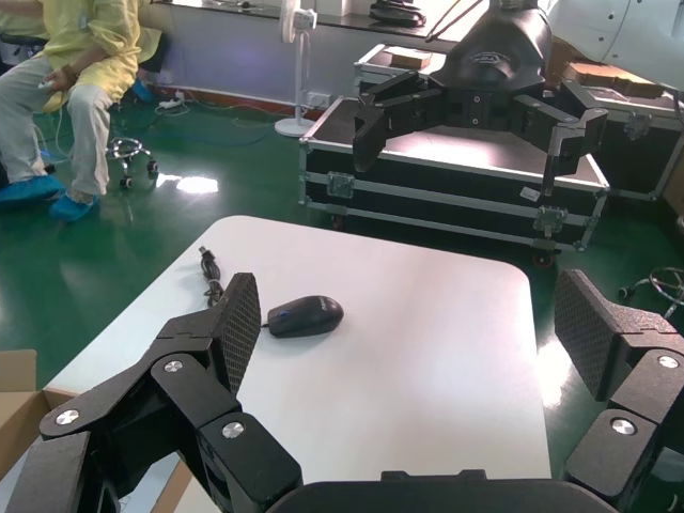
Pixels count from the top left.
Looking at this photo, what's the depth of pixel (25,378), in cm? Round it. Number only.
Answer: 51
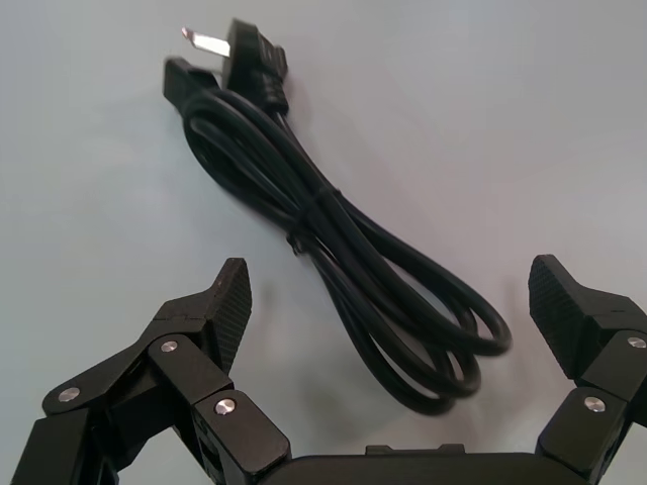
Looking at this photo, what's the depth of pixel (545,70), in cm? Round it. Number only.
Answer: 23
